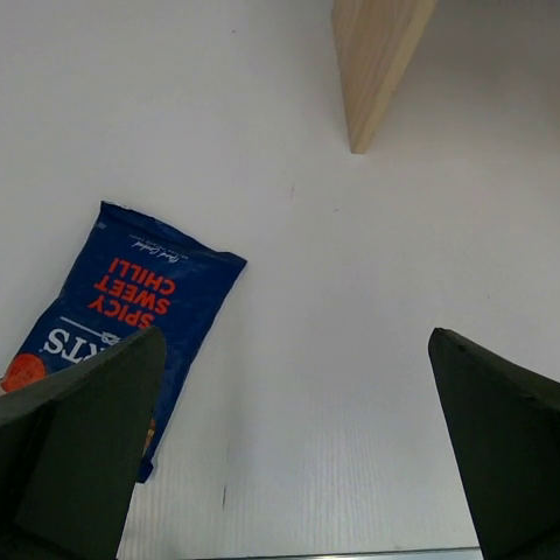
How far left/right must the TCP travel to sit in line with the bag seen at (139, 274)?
5.3 inches to the left, more or less.

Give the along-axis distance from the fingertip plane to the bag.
Still 6.4 inches.

